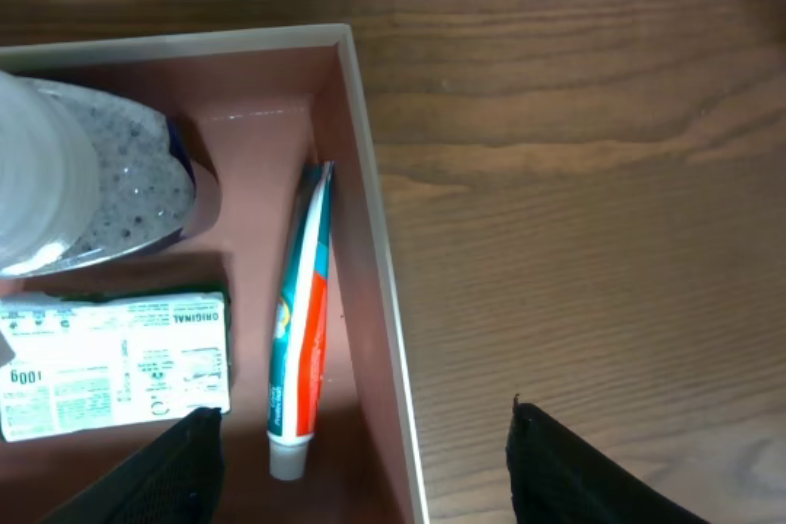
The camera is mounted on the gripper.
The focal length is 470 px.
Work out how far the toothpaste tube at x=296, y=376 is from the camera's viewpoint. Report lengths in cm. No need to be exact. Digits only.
21

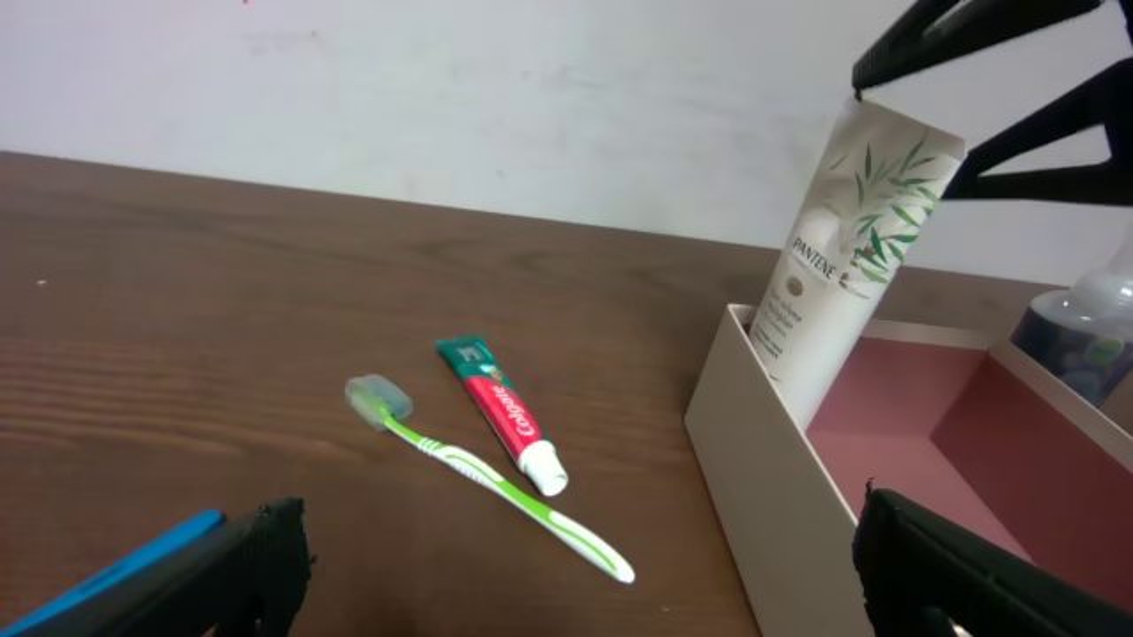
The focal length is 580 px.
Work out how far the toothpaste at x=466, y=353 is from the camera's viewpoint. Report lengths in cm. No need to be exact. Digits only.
38

